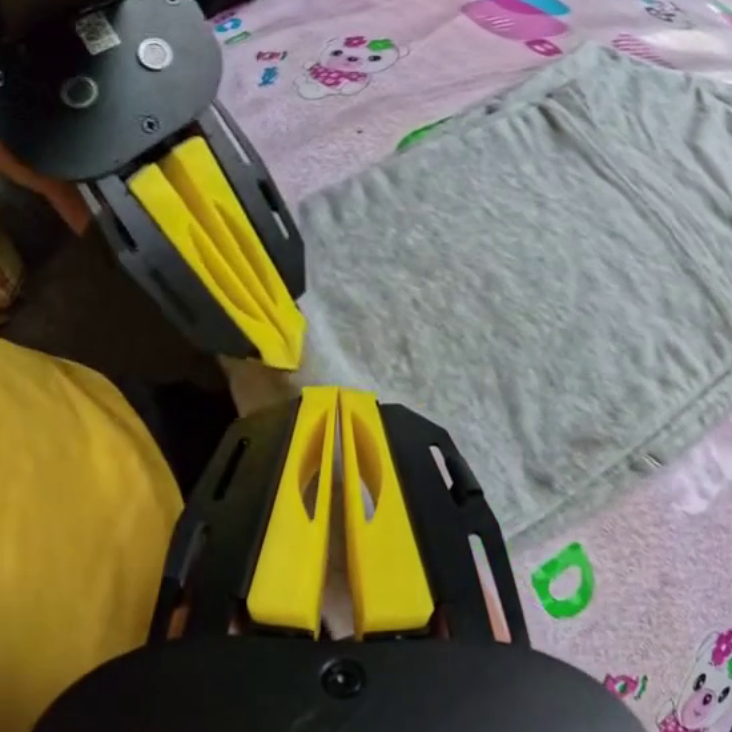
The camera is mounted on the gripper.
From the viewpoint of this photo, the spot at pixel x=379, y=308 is 23.0 centimeters away.
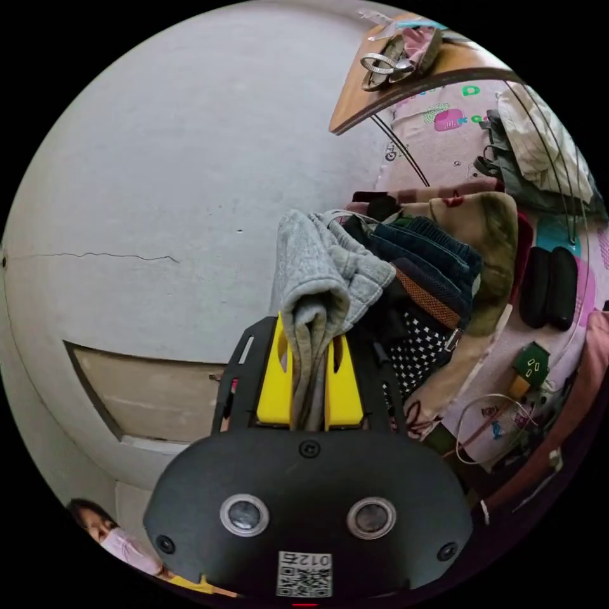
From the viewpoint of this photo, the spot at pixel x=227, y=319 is 69.9 centimeters away.
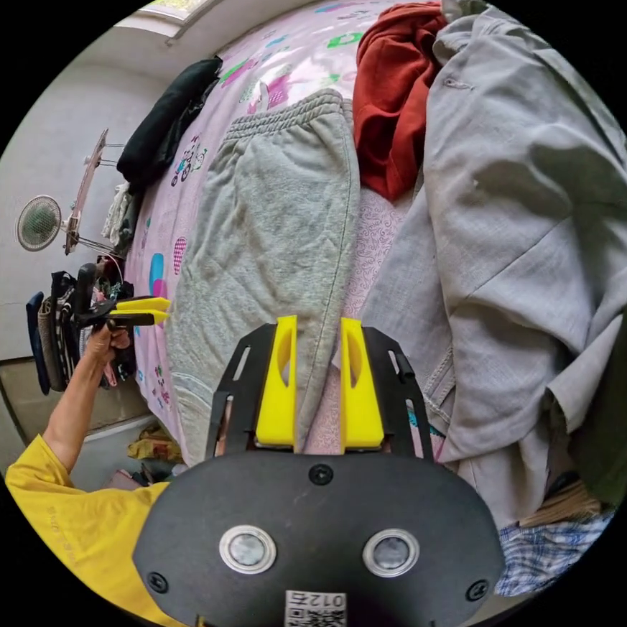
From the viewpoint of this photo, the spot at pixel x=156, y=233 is 49.1 centimeters away.
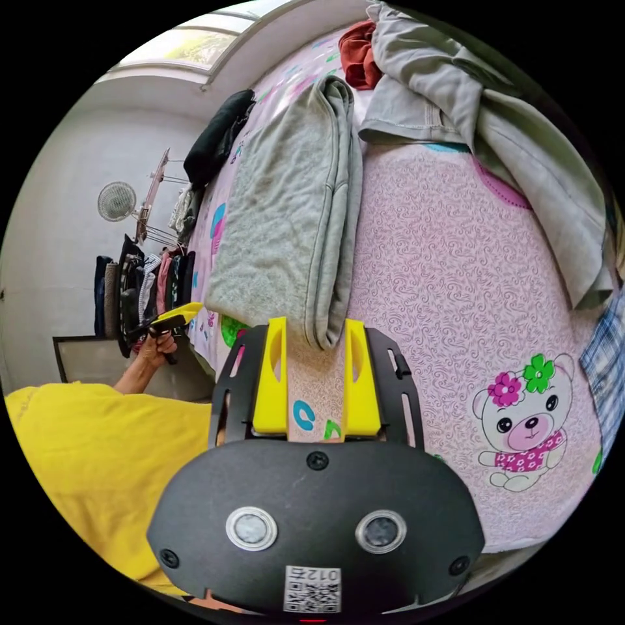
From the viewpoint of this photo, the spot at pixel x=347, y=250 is 18.7 centimeters away.
